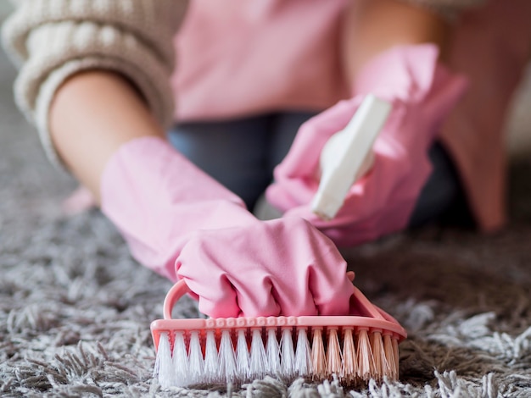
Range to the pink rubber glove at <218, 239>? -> about 56.4 centimetres
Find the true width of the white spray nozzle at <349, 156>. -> about 3.4 centimetres
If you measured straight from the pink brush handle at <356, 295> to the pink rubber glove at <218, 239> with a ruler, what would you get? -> about 9.4 centimetres
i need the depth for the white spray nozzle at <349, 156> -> about 62.7 centimetres
